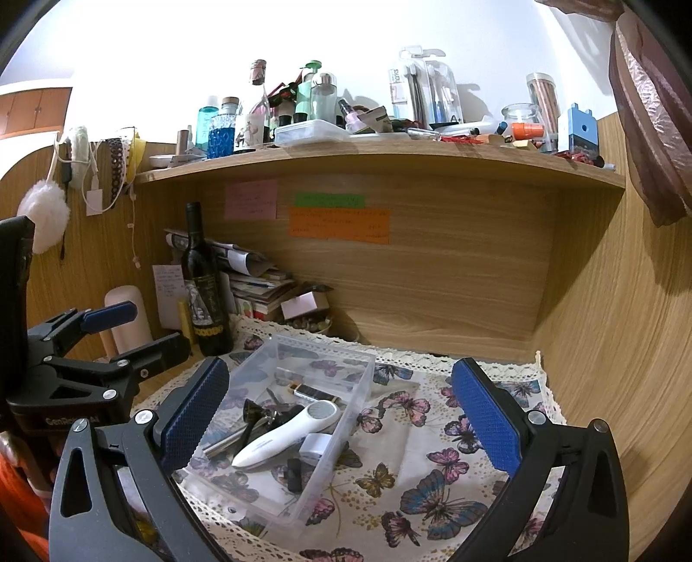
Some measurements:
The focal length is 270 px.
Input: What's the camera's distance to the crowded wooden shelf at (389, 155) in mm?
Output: 251
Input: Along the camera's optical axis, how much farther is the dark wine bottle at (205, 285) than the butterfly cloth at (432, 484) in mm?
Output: 199
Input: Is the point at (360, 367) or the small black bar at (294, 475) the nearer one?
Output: small black bar at (294, 475)
